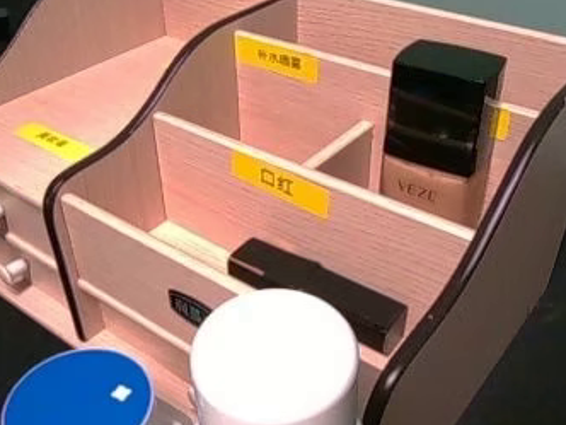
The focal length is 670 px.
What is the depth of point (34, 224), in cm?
31.1
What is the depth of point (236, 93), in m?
0.348
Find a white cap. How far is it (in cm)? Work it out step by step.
Location: (273, 360)
Edges: (195, 385), (355, 385)
Size in the image = 355 - 195 = 160 px
Real size: about 3.3 cm
Depth = focal length * real size / size in the image = 670 * 3.3 / 160 = 13.8 cm
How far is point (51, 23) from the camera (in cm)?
37.3
